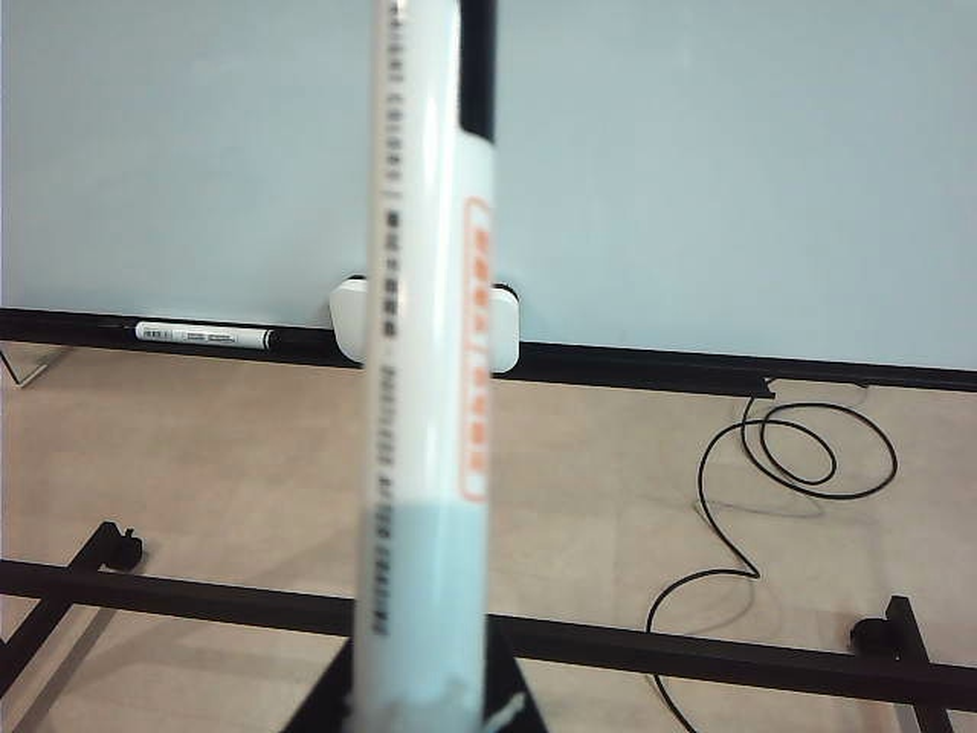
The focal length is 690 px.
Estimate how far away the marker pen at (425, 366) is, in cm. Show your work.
True span ≈ 1.4 cm
Opposite edges: (365, 366), (490, 367)
Span in pixels = √((490 − 365)² + (367 − 366)²) = 125 px
Distance from the camera = focal length × true span / span in pixels = 690 × 1.4 / 125 = 7.7 cm
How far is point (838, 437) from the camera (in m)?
1.329
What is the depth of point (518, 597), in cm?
108.9
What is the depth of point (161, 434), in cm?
146.3
